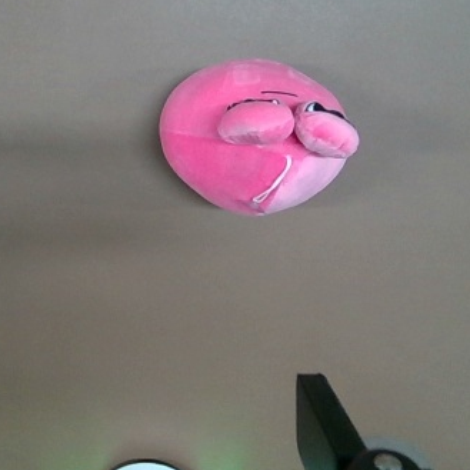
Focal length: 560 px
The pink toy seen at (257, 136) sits 0.430 m from the camera.
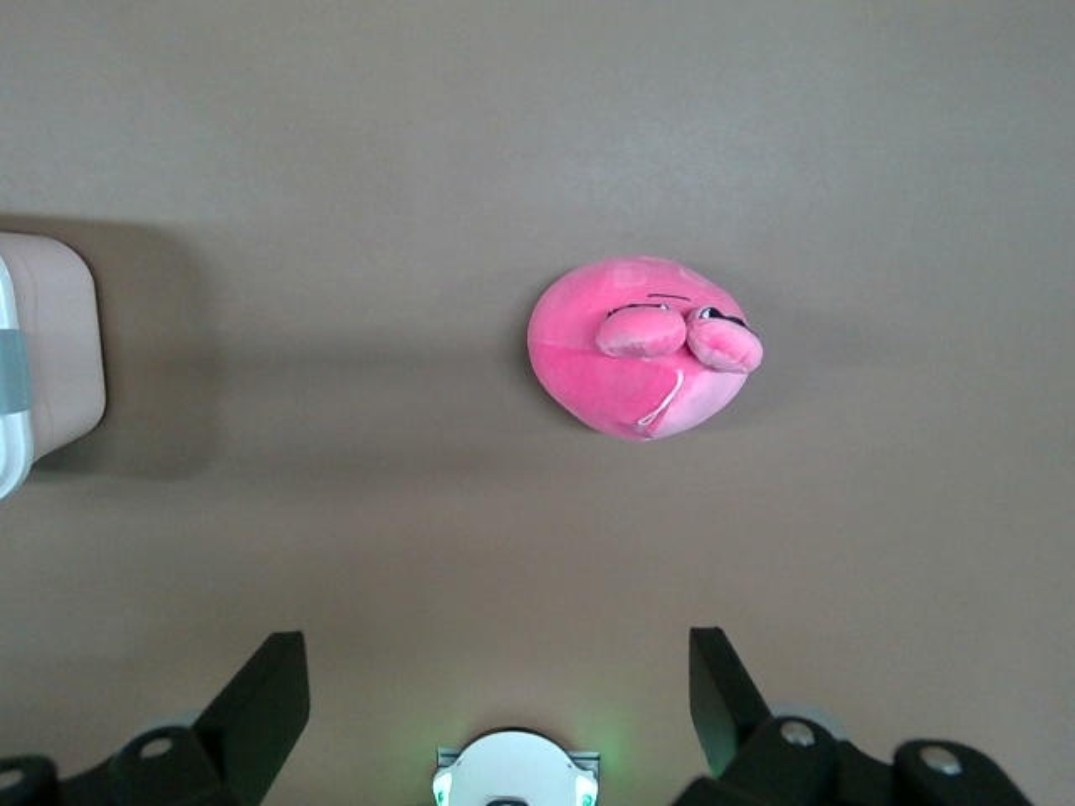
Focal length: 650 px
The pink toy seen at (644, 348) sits 0.427 m from the camera.
